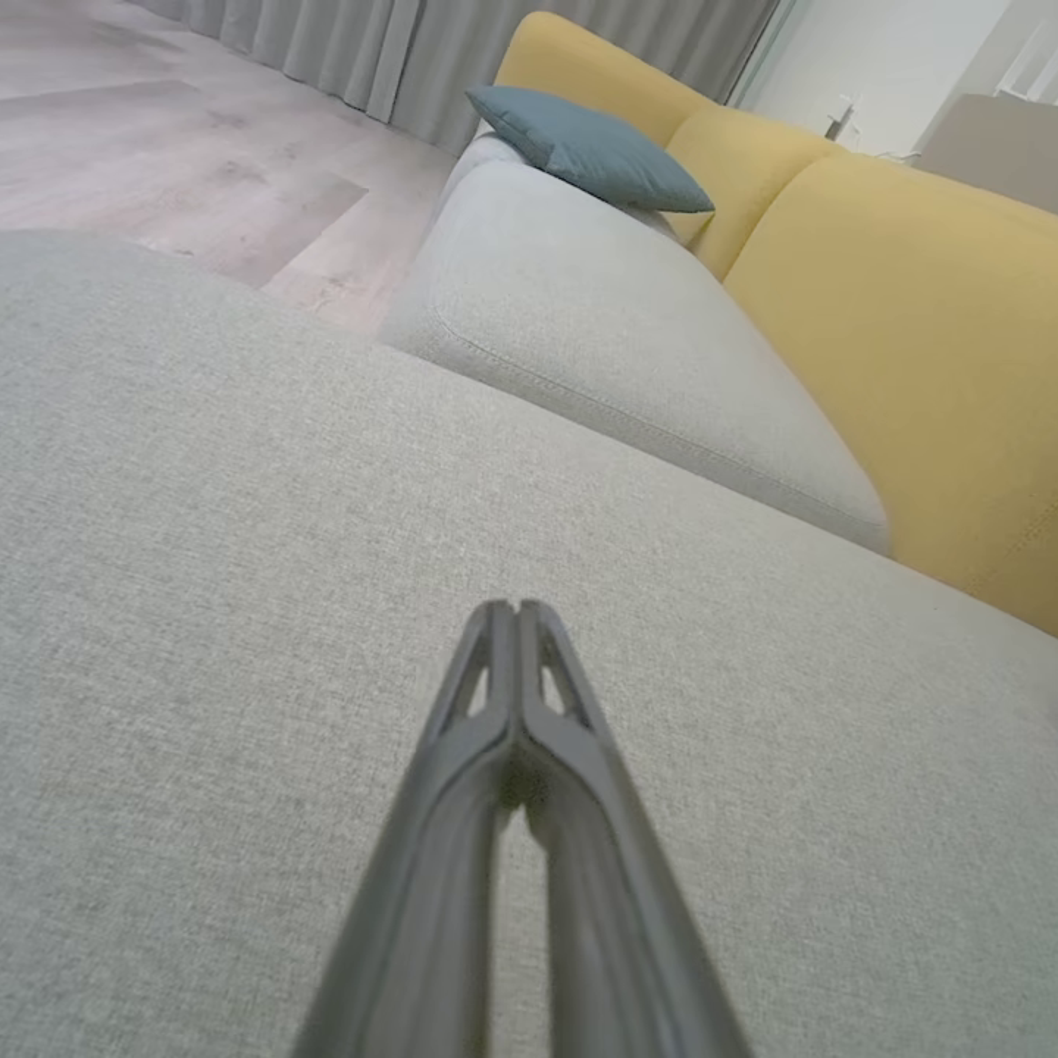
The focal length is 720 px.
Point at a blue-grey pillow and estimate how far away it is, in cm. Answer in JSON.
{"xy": [572, 141], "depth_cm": 154.4}
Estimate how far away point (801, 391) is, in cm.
93.3
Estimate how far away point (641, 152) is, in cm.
164.9
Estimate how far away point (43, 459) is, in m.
0.243
